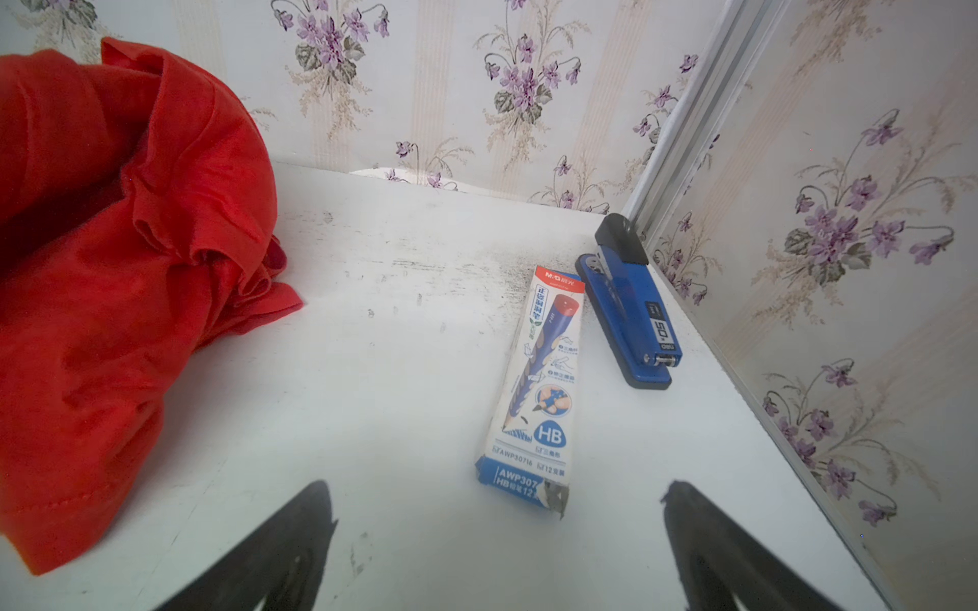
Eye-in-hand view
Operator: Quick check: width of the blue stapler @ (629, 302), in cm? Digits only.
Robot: 5.3
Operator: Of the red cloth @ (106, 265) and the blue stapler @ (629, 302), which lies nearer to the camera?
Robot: red cloth
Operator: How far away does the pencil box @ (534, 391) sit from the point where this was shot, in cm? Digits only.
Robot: 21.9
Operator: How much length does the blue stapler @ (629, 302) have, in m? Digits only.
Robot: 0.147
